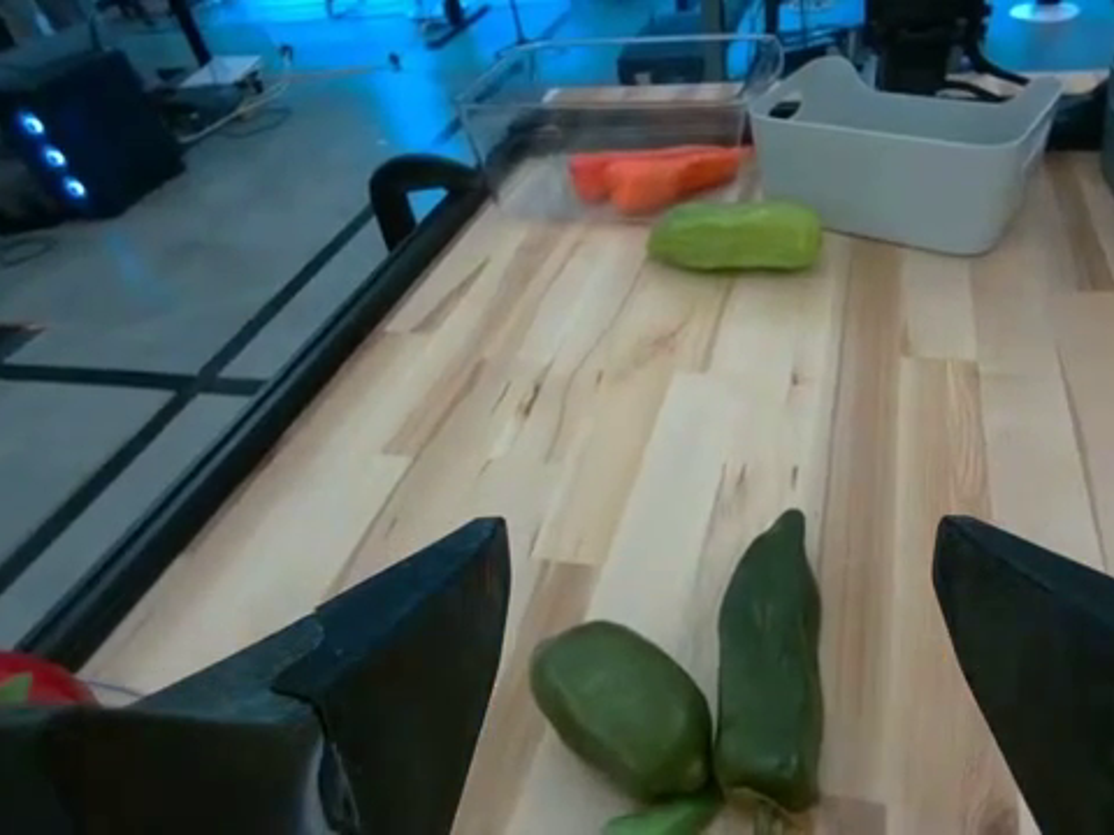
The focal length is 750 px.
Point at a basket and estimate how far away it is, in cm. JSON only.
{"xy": [906, 163], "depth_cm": 49.0}
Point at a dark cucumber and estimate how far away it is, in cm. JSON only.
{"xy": [771, 710], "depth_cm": 26.2}
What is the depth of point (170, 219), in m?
2.892
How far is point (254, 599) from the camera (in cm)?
36.4
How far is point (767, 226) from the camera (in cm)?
50.7
